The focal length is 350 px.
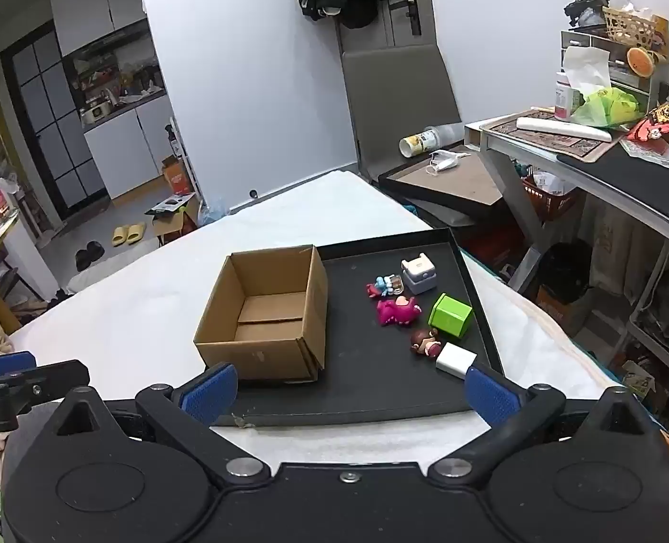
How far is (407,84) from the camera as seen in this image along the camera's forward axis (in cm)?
103.4

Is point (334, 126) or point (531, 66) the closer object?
point (531, 66)

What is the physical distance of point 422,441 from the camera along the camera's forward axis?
379 mm

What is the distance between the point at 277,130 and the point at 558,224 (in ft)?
4.857

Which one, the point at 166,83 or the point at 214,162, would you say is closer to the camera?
the point at 166,83

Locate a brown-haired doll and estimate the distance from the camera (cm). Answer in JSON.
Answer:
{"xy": [426, 341], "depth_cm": 46.9}

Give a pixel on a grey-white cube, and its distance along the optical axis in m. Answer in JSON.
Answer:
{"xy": [419, 275], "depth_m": 0.547}

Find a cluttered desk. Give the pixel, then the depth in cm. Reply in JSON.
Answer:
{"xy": [602, 156], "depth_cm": 38.7}

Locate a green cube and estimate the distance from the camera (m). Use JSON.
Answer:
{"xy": [451, 315], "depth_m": 0.467}

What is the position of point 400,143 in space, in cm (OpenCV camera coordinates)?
(20.5, -40.5, 106.2)

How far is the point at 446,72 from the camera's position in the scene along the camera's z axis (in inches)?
42.05

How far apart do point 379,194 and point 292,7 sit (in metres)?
1.330

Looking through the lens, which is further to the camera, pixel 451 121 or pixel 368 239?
pixel 451 121

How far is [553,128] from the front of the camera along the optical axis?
46.2cm

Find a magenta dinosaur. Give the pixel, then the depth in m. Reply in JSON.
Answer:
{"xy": [397, 312], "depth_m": 0.517}

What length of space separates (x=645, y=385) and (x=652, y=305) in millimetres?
182

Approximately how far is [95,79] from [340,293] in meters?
3.302

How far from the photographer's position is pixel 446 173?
0.953 meters

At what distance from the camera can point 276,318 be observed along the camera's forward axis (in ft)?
1.894

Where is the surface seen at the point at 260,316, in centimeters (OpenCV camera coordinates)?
(-12.5, 7.6, 58.7)

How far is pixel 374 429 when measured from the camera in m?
0.406

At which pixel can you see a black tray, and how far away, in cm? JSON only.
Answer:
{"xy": [369, 394], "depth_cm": 44.9}

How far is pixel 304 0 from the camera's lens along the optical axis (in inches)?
48.73
